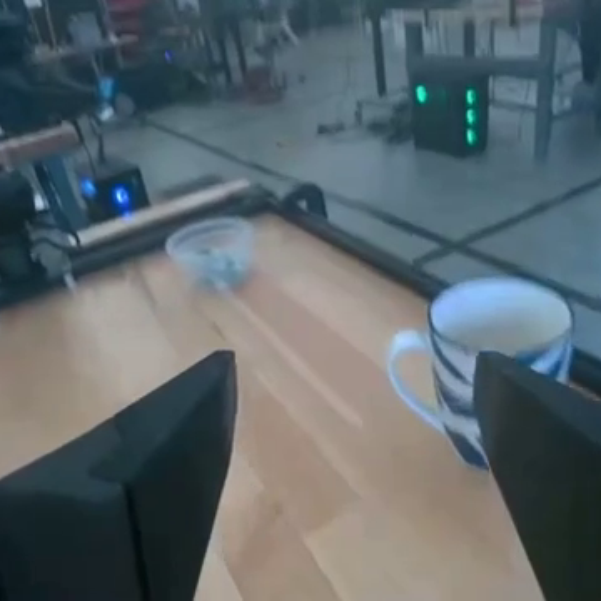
(1) What's the left-right separation from the fingertips to the mug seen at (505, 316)?
Solution: 0.128 meters right
(2) What is the depth gap between the gripper fingertips and the mug, along the approach direction only?
Solution: 0.248 meters
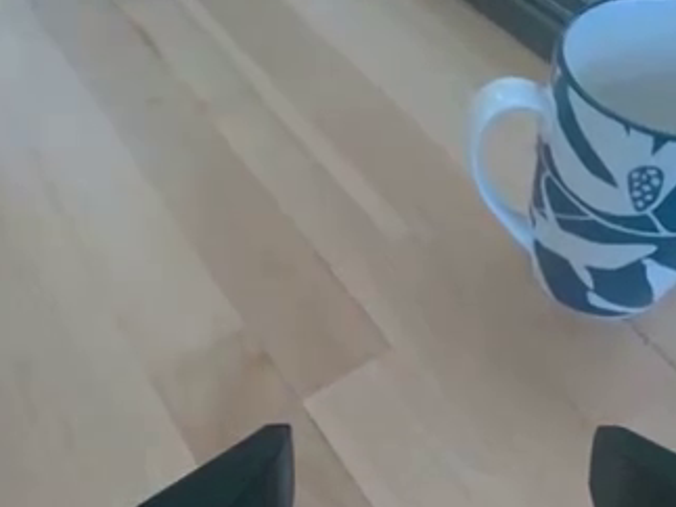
(3) What's the left-right separation from the fingertips to the blue-and-white mug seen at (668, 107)?
Solution: 0.107 meters right
(4) What is the depth gap between the gripper fingertips and the blue-and-white mug, along the approach direction only?
Solution: 0.199 meters
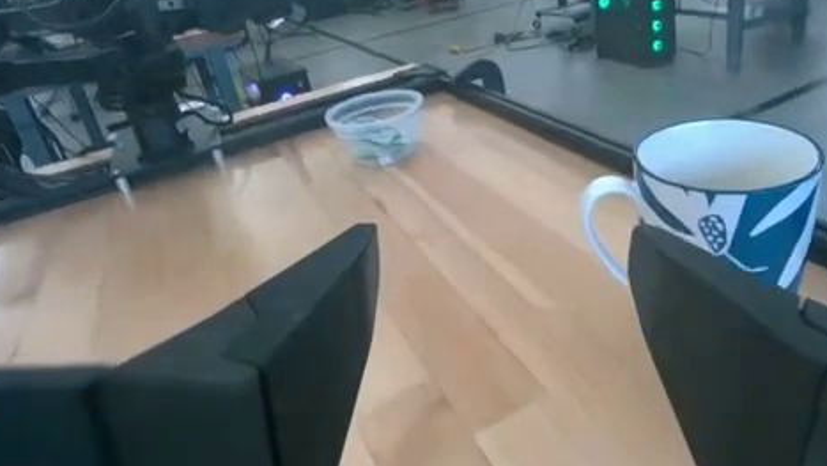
(5) What's the left-right separation from the fingertips to the blue-patterned mug?
Solution: 0.117 meters right
(6) What is the depth gap between the gripper fingertips and the blue-patterned mug, along the approach direction only?
Solution: 0.135 meters
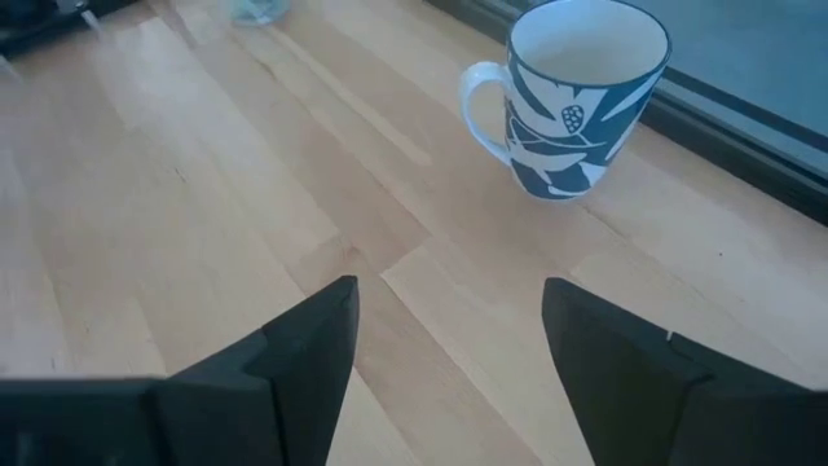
(7) What's the left-right separation from the fingertips to the blue-and-white mug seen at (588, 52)?
Solution: 0.101 meters right
(8) What is the depth gap between the gripper fingertips and the blue-and-white mug, along the approach direction only?
Solution: 0.196 meters
